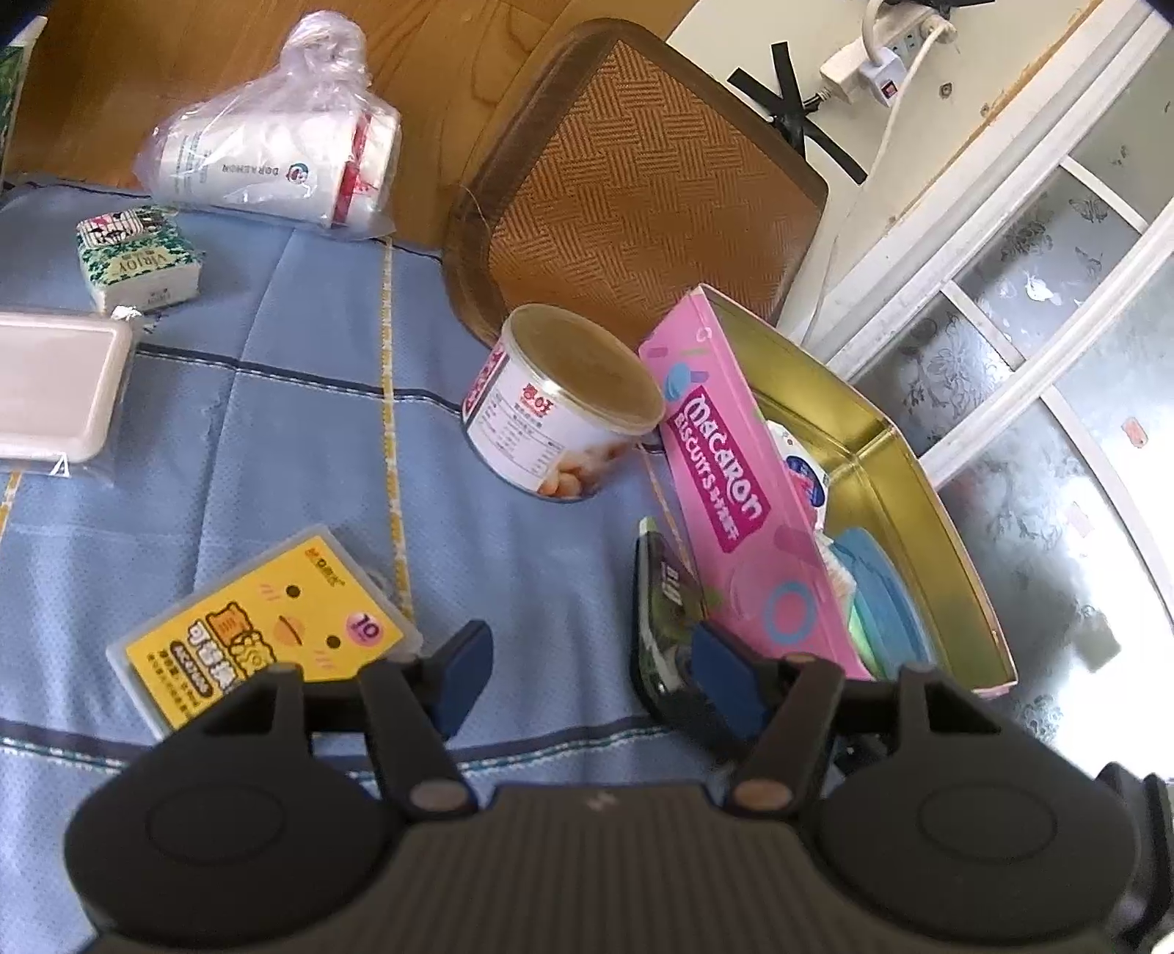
Question: Of left or right, which half of the picture contains the blue circle seen at (797, 588)?
Answer: Right

Question: If the blue circle seen at (797, 588) is nudged a bit to the right in the camera view, does the horizontal gap between it and the round printed can seen at (560, 398) shrink?
Answer: No

Question: After a 90-degree clockwise rotation of the image, is the round printed can seen at (560, 398) positioned below or above the yellow packet seen at (303, 604)?
Answer: Below

Question: Compared with the yellow packet seen at (303, 604), does the round printed can seen at (560, 398) need the focus ring turned more toward infinity?
Answer: Yes

Question: Advising a photographer using on-camera flash on two matching objects: which risks being overexposed, the yellow packet seen at (303, 604) or the blue circle seen at (797, 588)?
Answer: The yellow packet

